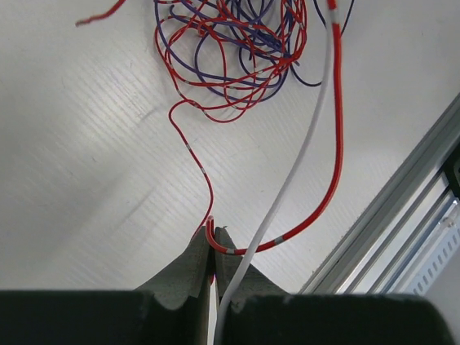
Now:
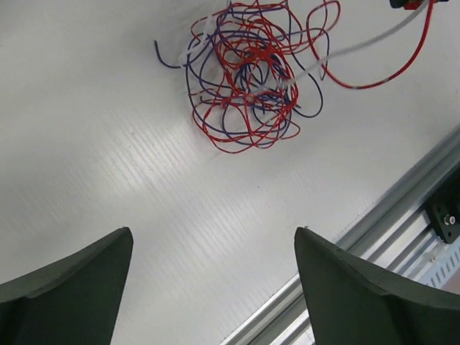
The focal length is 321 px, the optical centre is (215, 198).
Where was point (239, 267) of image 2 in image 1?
hidden
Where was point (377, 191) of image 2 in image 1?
[395, 162]
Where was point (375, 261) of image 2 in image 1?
[394, 239]
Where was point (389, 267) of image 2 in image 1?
[408, 241]
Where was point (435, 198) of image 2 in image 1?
[457, 157]
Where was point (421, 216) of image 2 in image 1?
[440, 179]
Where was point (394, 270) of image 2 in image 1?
[413, 243]
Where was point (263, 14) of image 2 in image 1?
out of view
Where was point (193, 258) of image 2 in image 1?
hidden
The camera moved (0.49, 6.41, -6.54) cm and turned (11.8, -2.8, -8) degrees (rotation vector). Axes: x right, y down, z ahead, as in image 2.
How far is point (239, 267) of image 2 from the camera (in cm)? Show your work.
Same point in image 1: hidden, so can't triangulate
Depth ≈ 31.2 cm
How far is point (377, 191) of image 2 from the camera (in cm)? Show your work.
Same point in image 1: (395, 162)
Lens distortion: small
Corrected for the turn = (395, 162) rotated by (-11.8, 2.8, 8) degrees = (416, 256)
Shift in y = 256 - 191 = 65 px
Pixels from centre = 256 - 198 = 58 px
Depth = (focal length × move down - pixels from centre × move ahead) / shift = (321 × 6.41 - 58 × (-6.54)) / 65 = (2057.61 - (-379.32)) / 65 = 2436.93 / 65 = 37.5 cm
